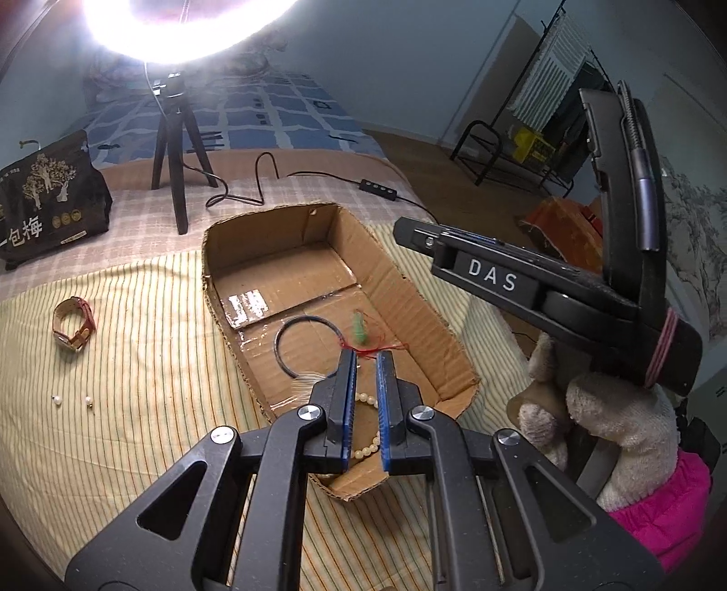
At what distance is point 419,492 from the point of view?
0.681 ft

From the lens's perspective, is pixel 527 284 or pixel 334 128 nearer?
pixel 527 284

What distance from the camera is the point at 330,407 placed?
8.4 centimetres

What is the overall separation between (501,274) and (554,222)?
1.634 m

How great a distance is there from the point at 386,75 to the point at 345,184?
4.764 ft

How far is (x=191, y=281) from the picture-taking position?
262mm

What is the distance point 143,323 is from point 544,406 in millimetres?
328

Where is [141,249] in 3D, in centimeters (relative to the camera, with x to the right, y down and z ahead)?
(-27.3, -4.6, 26.1)

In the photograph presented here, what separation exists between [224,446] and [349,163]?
1.841 ft

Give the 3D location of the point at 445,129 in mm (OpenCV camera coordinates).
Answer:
(628, -1213, 1850)

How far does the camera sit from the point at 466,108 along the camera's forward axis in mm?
1720

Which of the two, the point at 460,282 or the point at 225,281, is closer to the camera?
the point at 460,282

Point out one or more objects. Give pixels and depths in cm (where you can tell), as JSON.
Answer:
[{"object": "red strap", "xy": [75, 328]}, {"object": "black snack bag", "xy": [49, 200]}, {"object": "open cardboard box", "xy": [409, 291], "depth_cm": 28.3}, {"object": "striped bed cover", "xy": [136, 409]}]

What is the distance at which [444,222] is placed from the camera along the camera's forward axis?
1235 mm

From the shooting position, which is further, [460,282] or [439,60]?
[439,60]

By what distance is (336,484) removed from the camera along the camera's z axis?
184 millimetres

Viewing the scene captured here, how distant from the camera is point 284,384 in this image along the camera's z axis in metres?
0.234

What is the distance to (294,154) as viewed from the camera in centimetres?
49.8
